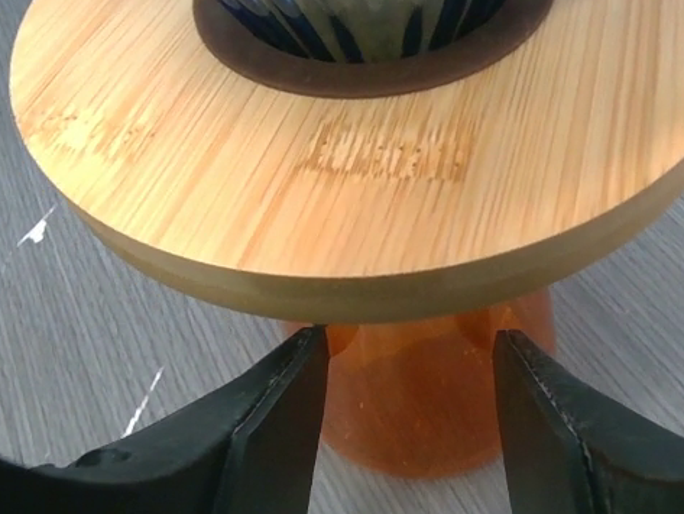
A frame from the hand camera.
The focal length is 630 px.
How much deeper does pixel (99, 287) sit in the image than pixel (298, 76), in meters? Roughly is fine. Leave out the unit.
0.17
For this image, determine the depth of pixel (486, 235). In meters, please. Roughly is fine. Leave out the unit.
0.07
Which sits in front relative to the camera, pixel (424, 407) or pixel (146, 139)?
pixel (146, 139)
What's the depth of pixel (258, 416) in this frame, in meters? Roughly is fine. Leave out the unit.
0.09
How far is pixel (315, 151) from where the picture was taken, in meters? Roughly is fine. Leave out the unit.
0.09
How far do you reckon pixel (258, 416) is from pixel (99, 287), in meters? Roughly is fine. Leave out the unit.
0.19
